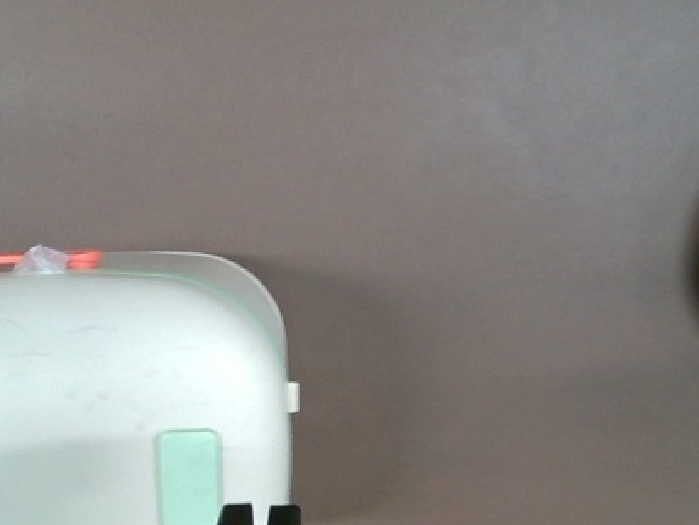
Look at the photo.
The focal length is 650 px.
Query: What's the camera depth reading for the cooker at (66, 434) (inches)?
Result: Roughly 10.0 in from the viewpoint.
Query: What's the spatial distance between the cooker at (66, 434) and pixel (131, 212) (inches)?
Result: About 8.1 in.
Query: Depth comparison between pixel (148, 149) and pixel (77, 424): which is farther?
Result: Pixel (148, 149) lies farther out.
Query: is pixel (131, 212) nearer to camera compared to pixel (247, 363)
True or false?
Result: False.
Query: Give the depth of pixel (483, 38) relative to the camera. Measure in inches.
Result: Approximately 17.0 in.
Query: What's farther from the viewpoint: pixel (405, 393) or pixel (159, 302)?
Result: The farther one is pixel (405, 393).
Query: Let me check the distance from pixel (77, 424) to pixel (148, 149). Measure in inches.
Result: Around 8.8 in.
